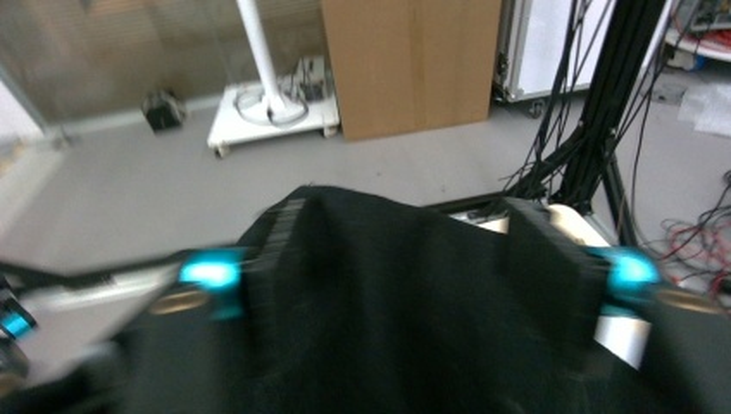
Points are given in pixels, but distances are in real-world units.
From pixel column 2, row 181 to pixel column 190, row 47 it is 4 feet.
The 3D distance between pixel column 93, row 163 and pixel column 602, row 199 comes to 8 feet.
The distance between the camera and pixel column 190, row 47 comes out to 7 feet.
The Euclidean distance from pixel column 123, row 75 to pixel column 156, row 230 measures 4 feet.
